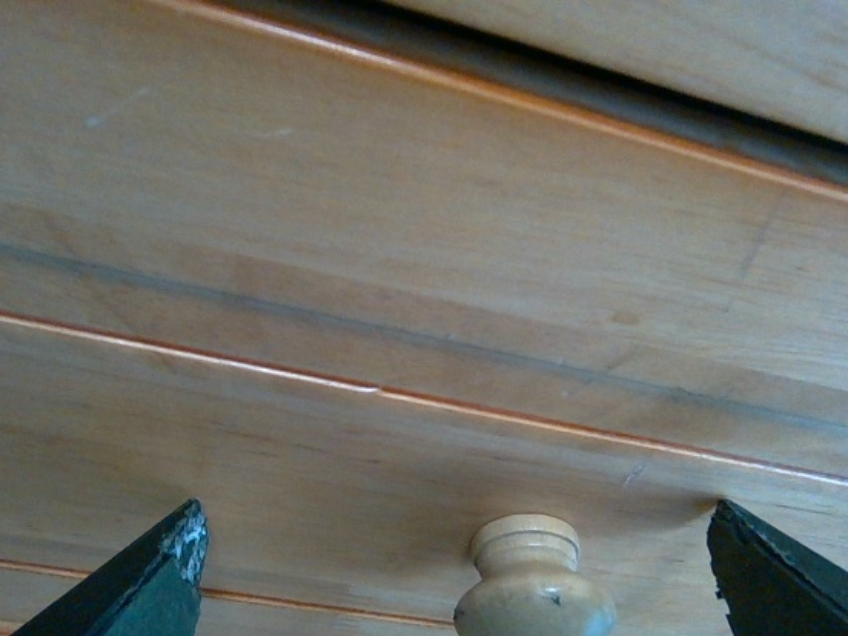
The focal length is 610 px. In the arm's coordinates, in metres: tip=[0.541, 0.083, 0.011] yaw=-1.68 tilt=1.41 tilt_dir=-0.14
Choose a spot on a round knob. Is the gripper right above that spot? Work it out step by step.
Round knob: at (532, 596)
Where the gripper would land: (445, 513)
Error right in the image: about 0.012 m
Error up in the image: about -0.014 m
Image right, in the arm's axes = (cos(yaw), sin(yaw)) = (cos(-1.68), sin(-1.68)) = (-0.109, -0.994)
Image up, in the arm's axes = (-sin(yaw), cos(yaw)) = (0.994, -0.109)
Move = error right * image right + error up * image up = 0.012 * (-0.109, -0.994) + (-0.014) * (0.994, -0.109) = (-0.015, -0.010) m
Goal = tip + move = (0.541, 0.083) + (-0.015, -0.010) = (0.526, 0.073) m
Length of the move = sqrt((-0.015)^2 + (-0.010)^2) = 0.018 m
Lined up (within 0.02 m)? 0.018 < 0.02, so yes
